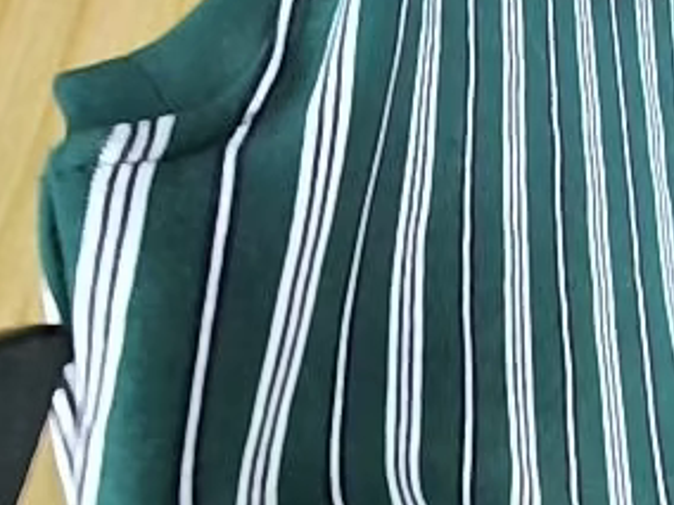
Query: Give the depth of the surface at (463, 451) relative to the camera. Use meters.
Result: Approximately 0.188 meters.
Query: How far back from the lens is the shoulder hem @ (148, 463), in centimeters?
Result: Approximately 13.7 centimeters.
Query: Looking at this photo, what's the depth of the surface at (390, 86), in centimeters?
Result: Approximately 21.2 centimeters.
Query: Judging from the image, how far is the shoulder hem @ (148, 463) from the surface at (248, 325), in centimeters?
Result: Approximately 3.7 centimeters.
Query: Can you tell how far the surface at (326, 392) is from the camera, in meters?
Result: Approximately 0.168 meters.
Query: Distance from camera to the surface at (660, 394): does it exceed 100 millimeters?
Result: Yes.
